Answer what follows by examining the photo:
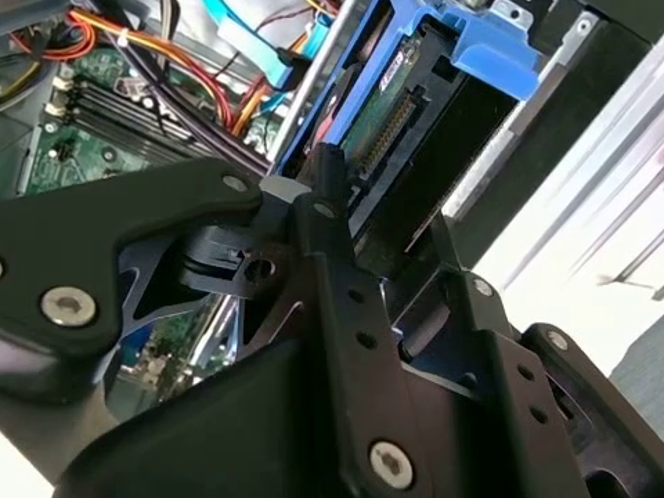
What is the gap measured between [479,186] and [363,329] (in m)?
0.16

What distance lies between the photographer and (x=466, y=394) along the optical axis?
0.308 feet

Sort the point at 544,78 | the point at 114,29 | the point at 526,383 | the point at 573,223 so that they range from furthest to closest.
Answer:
1. the point at 573,223
2. the point at 114,29
3. the point at 544,78
4. the point at 526,383

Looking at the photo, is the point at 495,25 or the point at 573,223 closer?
the point at 495,25

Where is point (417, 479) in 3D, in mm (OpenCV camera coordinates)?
(10, 27, 66)

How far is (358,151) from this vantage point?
138 millimetres

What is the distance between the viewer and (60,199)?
8.3cm

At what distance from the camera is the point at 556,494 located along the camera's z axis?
73 millimetres

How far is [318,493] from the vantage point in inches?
2.58

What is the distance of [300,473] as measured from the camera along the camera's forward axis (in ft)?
0.22

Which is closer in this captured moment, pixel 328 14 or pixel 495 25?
pixel 495 25

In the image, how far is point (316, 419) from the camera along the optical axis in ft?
0.24

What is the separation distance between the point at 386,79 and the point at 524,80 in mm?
35

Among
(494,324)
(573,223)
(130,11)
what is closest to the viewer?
(494,324)

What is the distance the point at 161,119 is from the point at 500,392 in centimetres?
33.4

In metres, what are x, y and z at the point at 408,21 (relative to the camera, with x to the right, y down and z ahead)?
(0.019, -0.055, 0.131)

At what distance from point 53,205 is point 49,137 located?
1.168ft

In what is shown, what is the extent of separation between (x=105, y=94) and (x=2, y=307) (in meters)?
0.34

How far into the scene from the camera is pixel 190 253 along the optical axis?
0.345 ft

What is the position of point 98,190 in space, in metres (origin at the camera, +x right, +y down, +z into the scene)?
(-0.039, -0.010, 0.090)

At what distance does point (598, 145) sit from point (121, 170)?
0.35 meters

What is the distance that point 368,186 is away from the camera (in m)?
0.13

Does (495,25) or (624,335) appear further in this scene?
(624,335)
